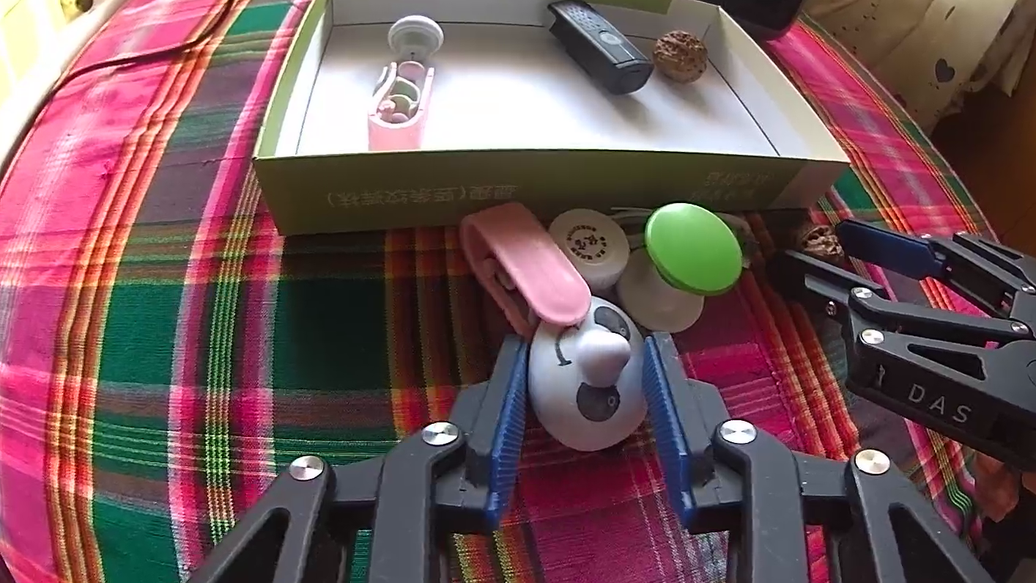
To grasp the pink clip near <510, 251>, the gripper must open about 25 mm.
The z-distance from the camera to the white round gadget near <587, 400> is 109 mm.
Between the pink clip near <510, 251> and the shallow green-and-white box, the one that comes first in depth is the pink clip.
